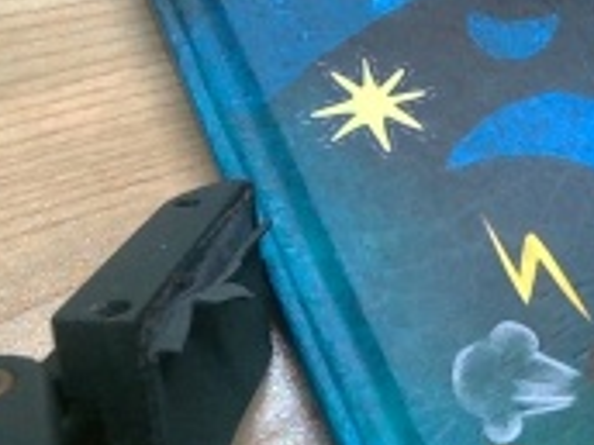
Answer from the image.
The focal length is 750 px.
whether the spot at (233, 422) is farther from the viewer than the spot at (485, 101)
No.
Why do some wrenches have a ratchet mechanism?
A ratchet lets you keep turning a fastener by swinging the handle back and forth without lifting the tool off.
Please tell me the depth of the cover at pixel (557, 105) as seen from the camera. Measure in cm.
12.0 cm.
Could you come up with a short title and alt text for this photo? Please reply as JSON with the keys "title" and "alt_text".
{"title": "Gripper Beside an Illustrated Book", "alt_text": "A black gripper finger next to a dark blue and teal hardcover book decorated with a yellow star, a lightning bolt and a pale cloud."}
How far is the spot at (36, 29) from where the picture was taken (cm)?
13.3 cm.
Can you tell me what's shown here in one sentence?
A black gripper part sits at the edge of a blue and teal hardcover book with weather-like drawings on its cover, on a light wood-grain surface.
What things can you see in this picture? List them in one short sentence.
I can see a blue and teal hardcover book, a black gripper part and a light wood-grain surface.
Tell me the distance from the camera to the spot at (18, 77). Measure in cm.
12.8 cm.
